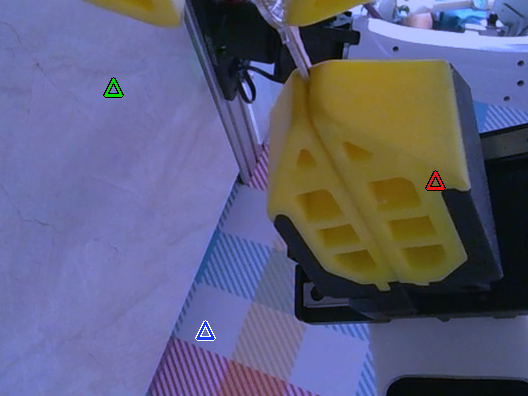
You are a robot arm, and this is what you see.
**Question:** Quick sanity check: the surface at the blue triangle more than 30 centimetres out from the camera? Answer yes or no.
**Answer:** Yes

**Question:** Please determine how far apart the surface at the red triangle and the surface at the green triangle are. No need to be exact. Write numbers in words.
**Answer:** Thirty-one centimetres

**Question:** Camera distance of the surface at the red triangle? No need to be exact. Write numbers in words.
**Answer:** Ten centimetres

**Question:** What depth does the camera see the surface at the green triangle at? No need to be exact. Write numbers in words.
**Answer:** Thirty-six centimetres

